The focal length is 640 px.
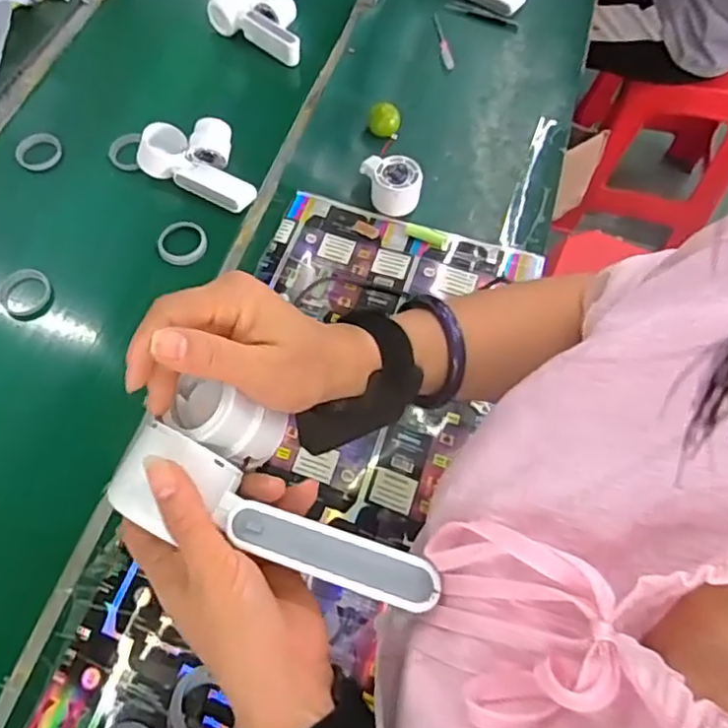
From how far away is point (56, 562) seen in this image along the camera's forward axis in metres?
0.621

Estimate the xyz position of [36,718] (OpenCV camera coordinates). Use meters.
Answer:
(-0.275, 0.291, 0.527)

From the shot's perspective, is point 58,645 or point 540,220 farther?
point 540,220

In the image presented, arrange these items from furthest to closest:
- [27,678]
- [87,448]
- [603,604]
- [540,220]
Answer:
[540,220] → [87,448] → [27,678] → [603,604]

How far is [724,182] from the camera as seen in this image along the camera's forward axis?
4.713 ft

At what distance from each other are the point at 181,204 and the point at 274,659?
0.623 metres

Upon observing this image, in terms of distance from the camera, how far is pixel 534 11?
937 millimetres

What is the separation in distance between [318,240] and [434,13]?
17.71 inches

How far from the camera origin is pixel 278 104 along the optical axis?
92.9 centimetres

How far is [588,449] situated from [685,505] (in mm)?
43

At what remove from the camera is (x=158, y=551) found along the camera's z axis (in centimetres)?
32.1

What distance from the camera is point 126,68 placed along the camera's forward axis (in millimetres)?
897

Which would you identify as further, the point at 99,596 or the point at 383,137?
the point at 383,137

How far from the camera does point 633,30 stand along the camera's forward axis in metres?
1.205

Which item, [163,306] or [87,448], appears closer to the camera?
[163,306]

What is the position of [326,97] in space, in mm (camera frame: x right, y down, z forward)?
(-56, -379, 860)

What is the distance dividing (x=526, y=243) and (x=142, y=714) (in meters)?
0.620

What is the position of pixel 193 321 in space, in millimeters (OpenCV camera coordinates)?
(-84, -22, 299)

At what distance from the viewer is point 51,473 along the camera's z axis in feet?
2.183

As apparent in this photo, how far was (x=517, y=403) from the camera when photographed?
0.320 meters

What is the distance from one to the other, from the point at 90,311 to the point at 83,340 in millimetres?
38

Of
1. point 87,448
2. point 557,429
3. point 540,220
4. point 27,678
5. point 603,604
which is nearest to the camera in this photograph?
point 603,604

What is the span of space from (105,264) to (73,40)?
0.417 meters
